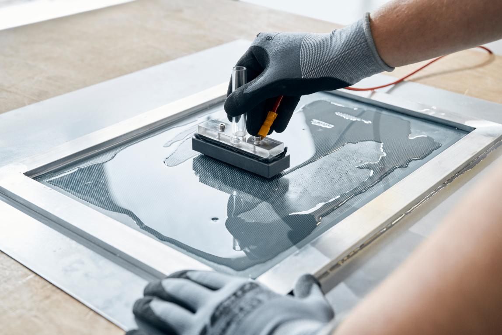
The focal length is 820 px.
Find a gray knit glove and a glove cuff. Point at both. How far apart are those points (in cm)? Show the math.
Gray knit glove: pixel (231, 307), depth ≈ 68.0 cm
Glove cuff: pixel (342, 54), depth ≈ 91.1 cm
Difference across the image ≈ 26.9 cm
Depth difference = 91.1 − 68.0 = 23.1 cm
Distance = √(difference across the image² + depth difference²) = √(26.9² + 23.1²) = 35.5 cm
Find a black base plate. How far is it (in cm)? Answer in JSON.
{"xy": [241, 159], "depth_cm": 93.0}
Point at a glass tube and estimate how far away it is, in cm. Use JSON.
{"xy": [240, 118], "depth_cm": 95.4}
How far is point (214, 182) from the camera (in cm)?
91.5
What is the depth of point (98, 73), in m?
1.257
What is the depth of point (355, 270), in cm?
78.8
